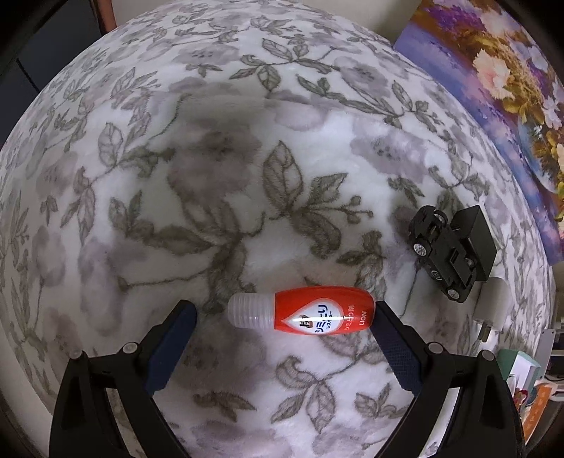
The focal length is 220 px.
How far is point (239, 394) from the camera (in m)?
0.10
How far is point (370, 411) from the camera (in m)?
0.11
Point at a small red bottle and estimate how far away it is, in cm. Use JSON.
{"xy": [302, 313], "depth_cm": 10.0}
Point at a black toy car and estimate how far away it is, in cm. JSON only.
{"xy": [440, 257], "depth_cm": 11.2}
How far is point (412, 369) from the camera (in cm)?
6.0
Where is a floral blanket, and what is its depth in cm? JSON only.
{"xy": [211, 175], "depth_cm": 12.5}
